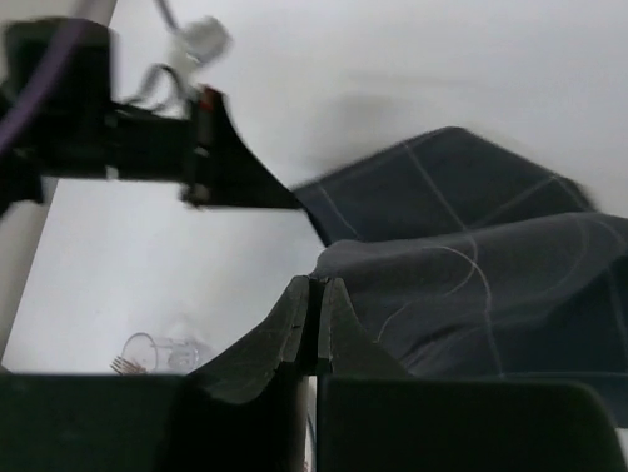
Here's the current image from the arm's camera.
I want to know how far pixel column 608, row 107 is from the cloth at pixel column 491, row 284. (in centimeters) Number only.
19.4

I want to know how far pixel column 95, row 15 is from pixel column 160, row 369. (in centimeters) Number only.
64.0

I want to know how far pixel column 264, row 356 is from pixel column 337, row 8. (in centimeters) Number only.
58.5

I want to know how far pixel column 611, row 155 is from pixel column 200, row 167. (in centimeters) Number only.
34.5

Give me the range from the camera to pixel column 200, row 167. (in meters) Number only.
0.399

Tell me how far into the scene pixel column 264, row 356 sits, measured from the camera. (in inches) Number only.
3.4

